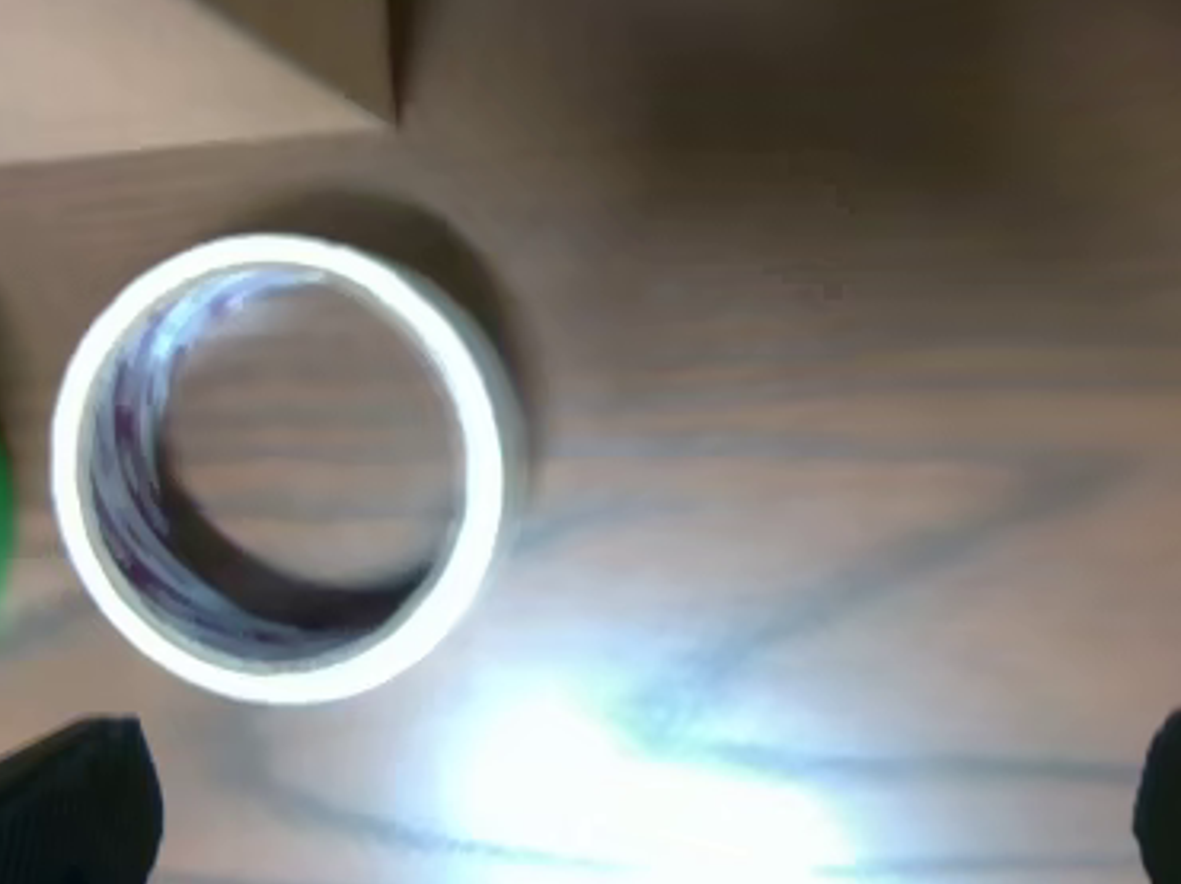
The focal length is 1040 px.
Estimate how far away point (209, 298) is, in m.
0.216
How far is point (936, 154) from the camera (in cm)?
20.7
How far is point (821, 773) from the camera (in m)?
0.214
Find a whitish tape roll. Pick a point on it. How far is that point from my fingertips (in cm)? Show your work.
Where the fingertips would meet: pixel (639, 793), depth ≈ 9.5 cm
Whitish tape roll: pixel (256, 659), depth ≈ 20.6 cm
Ahead = object depth - fingertip depth = 20.6 - 9.5 = 11.1 cm
Right of the fingertips ≈ -7.6 cm
Down from the fingertips ≈ 1.4 cm
Straight-line distance = sqrt(ahead^2 + right^2 + down^2) = sqrt(11.1^2 + (-7.6)^2 + 1.4^2) = 13.5 cm
